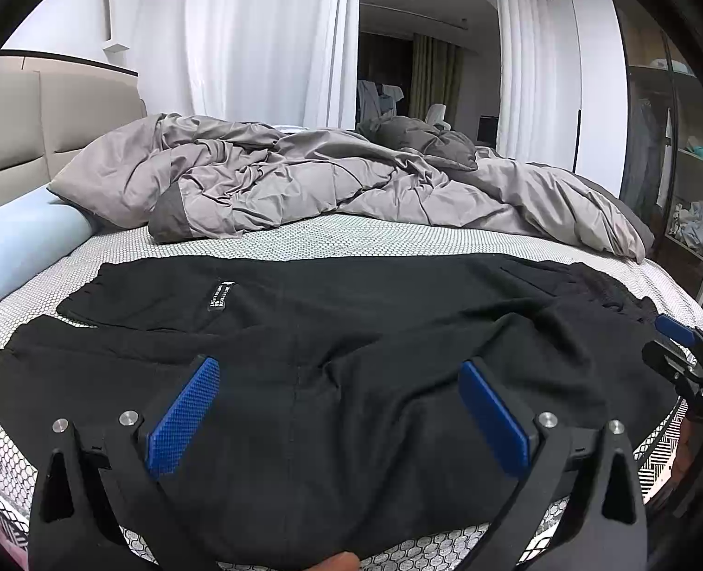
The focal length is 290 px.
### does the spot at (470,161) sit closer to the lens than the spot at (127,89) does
yes

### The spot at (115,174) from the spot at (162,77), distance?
It's about 157.4 centimetres.

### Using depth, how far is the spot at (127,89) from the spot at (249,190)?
Straight line: 135.7 centimetres.

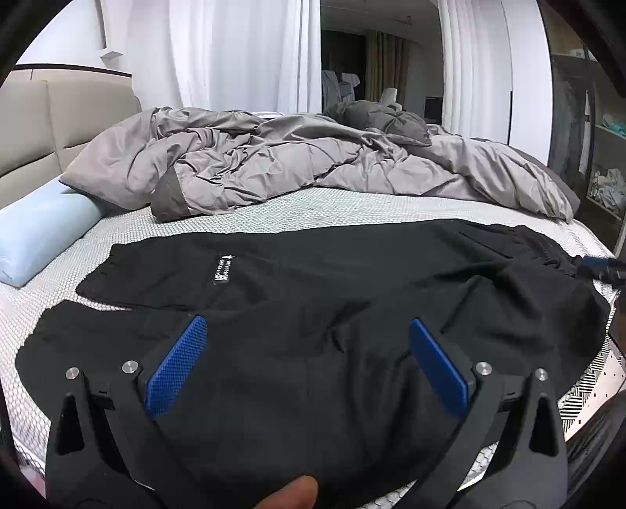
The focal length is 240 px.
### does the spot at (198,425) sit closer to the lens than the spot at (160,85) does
yes

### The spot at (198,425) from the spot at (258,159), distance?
It's about 76.8 centimetres.

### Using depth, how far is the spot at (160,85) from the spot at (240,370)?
Straight line: 226.0 centimetres.

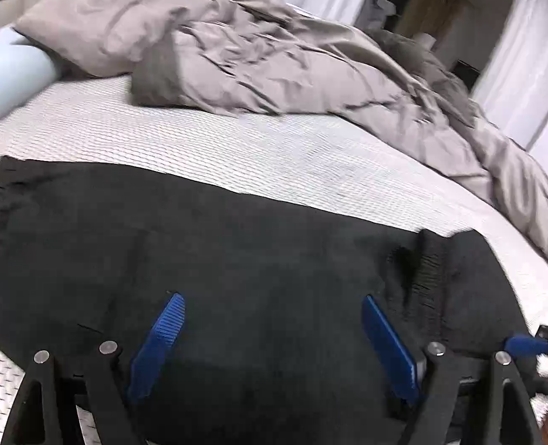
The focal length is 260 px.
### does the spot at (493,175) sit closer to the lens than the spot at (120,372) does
no

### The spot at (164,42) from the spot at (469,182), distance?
It's about 82.4 centimetres.

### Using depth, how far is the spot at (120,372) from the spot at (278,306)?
Straight line: 13.3 centimetres.

